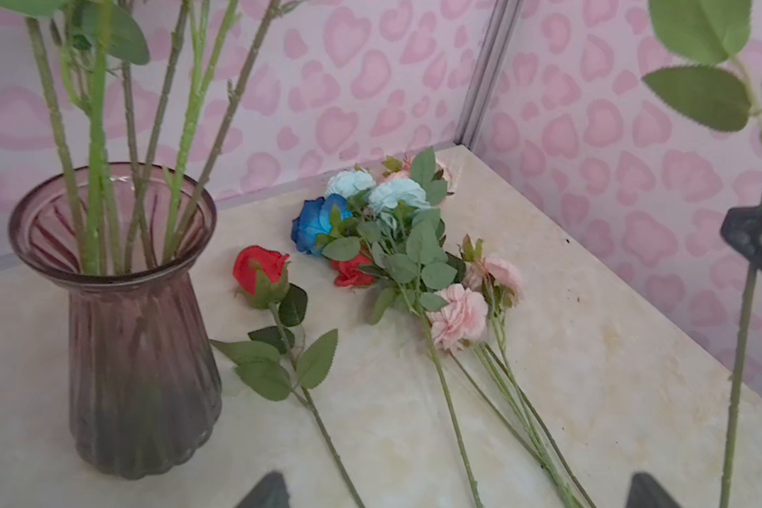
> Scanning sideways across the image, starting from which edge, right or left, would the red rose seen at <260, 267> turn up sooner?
Left.
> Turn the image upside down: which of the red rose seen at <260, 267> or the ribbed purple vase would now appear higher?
The ribbed purple vase.
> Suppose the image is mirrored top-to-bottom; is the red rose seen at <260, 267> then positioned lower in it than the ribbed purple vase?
Yes.
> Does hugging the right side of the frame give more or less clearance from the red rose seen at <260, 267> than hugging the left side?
More.
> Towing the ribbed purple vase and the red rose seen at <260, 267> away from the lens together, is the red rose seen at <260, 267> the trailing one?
No.
